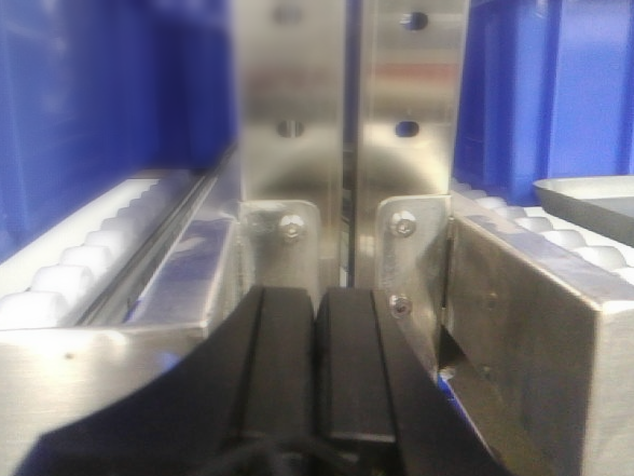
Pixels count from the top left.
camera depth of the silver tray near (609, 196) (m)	0.426
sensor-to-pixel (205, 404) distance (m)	0.066
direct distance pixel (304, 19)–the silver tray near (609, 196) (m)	0.321
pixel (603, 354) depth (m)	0.150
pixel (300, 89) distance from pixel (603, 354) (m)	0.145
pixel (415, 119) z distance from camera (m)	0.233
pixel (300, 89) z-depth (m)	0.221
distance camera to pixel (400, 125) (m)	0.236
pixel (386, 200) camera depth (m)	0.235
